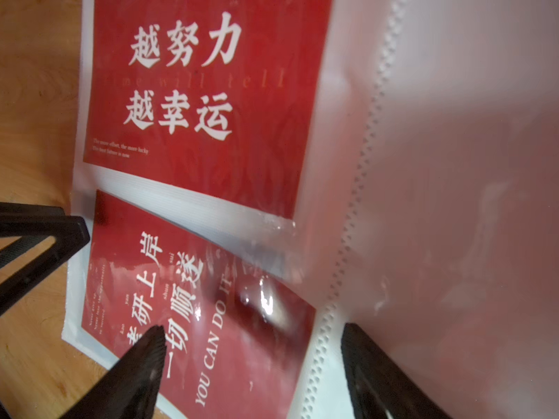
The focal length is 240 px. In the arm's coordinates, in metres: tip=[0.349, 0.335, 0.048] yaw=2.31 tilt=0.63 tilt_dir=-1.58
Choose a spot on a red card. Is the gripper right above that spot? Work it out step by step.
Red card: at (204, 72)
Going straight down, the gripper lands at: (280, 312)
Error right in the picture: about -0.038 m
Error up in the picture: about 0.112 m
Picture right, in the arm's axes = (cos(yaw), sin(yaw)) = (cos(2.31), sin(2.31)) = (-0.674, 0.739)
Picture up, in the arm's axes = (-sin(yaw), cos(yaw)) = (-0.739, -0.674)
Move = error right * picture right + error up * picture up = -0.038 * (-0.674, 0.739) + 0.112 * (-0.739, -0.674) = (-0.057, -0.104) m
New position = tip + move = (0.349, 0.335) + (-0.057, -0.104) = (0.292, 0.231) m
Length of the move = sqrt((-0.057)^2 + (-0.104)^2) = 0.119 m
Lined up (within 0.02 m)? 0.119 >= 0.02, so no
